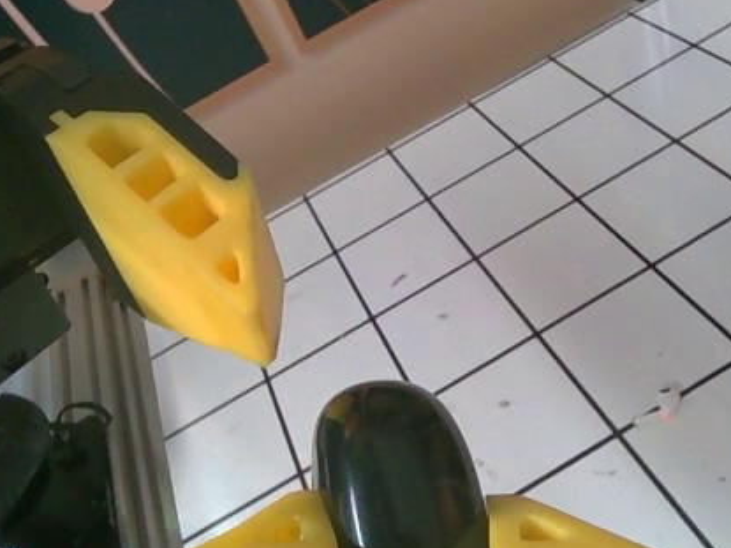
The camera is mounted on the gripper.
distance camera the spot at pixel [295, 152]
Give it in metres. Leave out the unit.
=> 0.782
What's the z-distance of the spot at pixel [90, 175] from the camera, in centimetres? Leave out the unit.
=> 14.0
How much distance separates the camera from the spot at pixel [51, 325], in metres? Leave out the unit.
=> 0.179
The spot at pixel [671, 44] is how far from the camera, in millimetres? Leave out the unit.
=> 673
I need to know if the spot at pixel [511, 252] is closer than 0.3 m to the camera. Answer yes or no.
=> No
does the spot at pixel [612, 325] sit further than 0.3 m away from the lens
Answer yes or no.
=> Yes
